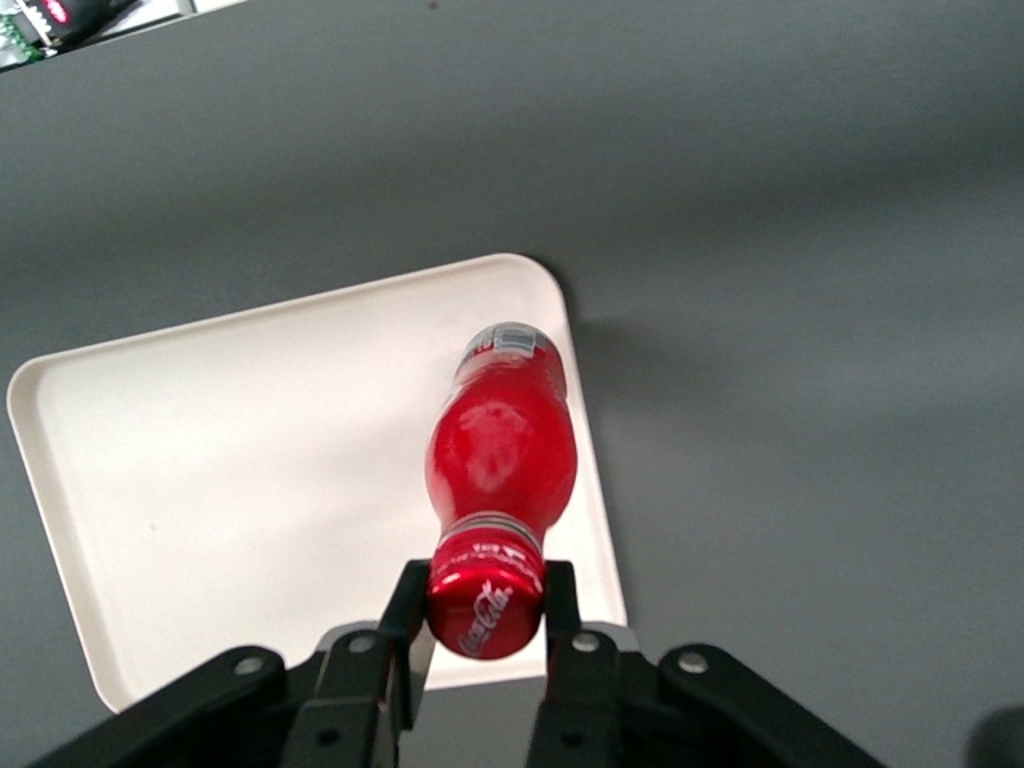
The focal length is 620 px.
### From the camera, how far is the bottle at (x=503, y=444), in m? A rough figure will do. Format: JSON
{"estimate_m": 0.18}

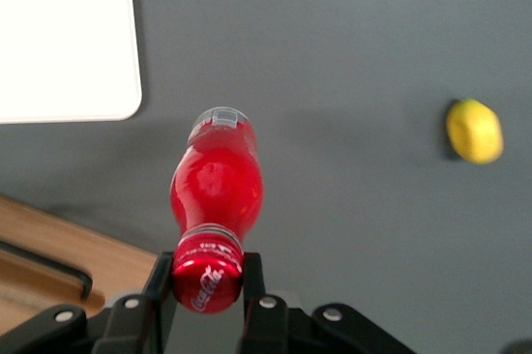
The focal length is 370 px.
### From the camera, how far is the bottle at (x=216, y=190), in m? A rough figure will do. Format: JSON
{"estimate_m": 0.18}

